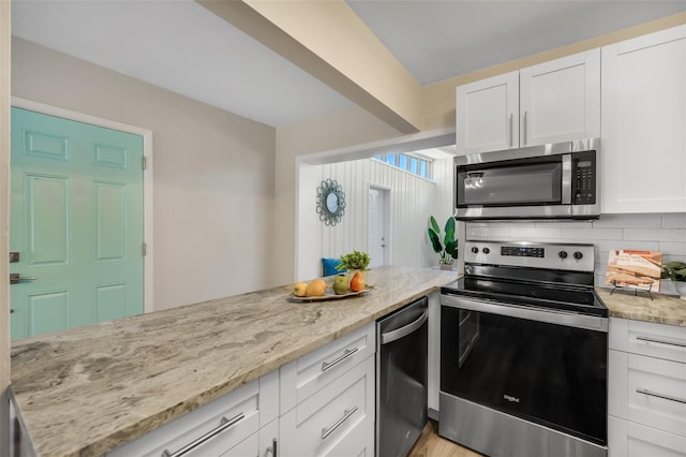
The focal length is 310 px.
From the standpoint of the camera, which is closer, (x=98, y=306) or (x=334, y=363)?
(x=334, y=363)

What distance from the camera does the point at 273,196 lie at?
3822 mm

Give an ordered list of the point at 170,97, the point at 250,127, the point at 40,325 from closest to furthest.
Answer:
the point at 40,325 < the point at 170,97 < the point at 250,127

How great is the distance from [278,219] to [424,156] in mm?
4639

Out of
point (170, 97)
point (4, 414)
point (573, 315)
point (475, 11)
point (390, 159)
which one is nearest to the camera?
point (4, 414)

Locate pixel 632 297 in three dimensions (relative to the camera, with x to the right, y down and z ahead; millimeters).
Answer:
(1557, 371, 1659)

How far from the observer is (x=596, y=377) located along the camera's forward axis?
1440 millimetres

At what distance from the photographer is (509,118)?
77.0 inches

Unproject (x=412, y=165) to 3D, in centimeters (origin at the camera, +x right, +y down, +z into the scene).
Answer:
(148, -134, 662)

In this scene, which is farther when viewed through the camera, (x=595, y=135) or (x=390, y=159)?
(x=390, y=159)

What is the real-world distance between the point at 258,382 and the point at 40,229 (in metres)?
2.20

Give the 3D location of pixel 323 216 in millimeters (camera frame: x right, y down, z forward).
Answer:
(-267, -166, 4156)

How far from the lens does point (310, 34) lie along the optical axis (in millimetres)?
1431

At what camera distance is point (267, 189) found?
373cm

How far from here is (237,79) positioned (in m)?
2.59

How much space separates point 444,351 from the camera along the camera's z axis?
6.05ft

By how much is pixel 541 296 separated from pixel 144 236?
9.61ft

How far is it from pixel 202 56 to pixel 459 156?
6.47 ft

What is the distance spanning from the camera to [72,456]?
0.49 meters

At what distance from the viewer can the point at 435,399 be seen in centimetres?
199

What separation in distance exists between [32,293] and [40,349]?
1.60 m

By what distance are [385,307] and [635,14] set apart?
222 cm

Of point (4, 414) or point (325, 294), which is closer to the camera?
point (4, 414)
